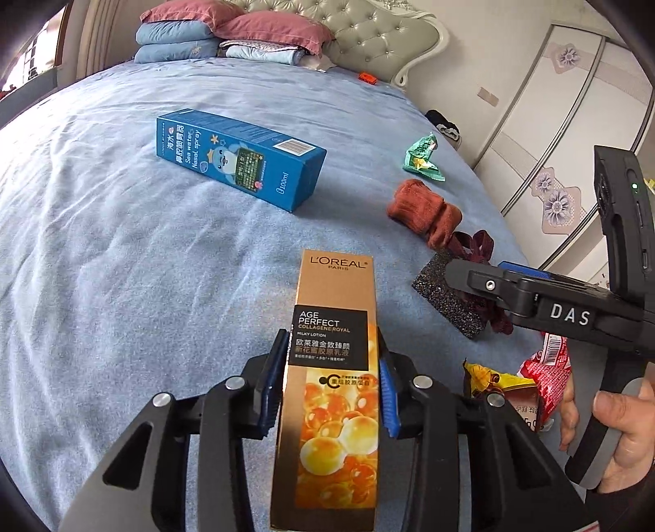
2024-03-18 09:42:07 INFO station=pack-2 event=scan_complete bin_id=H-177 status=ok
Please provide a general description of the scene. The photo shows a bed with a light blue cover, a tufted headboard and stacked pillows, with several packaged items and fabric articles scattered across it. Black gripper jaws extend from the bottom edge, and a hand holds a black device at the right. A wardrobe with decorated sliding doors stands in the background.
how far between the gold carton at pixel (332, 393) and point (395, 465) 2.6in
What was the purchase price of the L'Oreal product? The photo cannot show that.
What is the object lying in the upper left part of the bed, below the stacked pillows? It is a blue rectangular box with a barcode on it.
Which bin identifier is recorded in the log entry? The recorded bin identifier is H-177.
